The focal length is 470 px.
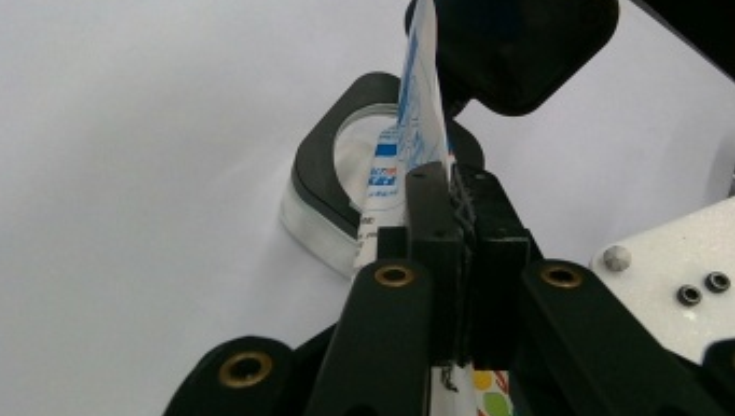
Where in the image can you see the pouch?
(419, 143)

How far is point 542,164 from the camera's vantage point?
328mm

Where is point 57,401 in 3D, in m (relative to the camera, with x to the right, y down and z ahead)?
(-0.136, 0.085, 0.215)

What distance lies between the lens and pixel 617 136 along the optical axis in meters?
0.357

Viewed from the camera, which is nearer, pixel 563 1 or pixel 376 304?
pixel 376 304

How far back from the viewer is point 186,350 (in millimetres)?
234

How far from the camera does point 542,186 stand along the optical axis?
12.69 inches

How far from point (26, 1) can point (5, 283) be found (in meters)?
0.158

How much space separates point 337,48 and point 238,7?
0.068m

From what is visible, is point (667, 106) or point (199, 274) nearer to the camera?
point (199, 274)

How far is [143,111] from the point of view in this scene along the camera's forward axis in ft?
0.874

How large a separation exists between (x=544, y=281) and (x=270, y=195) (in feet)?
0.701

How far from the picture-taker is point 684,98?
1.296 feet

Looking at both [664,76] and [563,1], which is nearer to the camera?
[563,1]

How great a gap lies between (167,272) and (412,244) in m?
0.195

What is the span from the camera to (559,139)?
0.340 metres

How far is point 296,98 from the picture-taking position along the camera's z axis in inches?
11.56

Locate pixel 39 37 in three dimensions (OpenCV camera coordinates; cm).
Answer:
(-17.9, -9.4, 26.4)
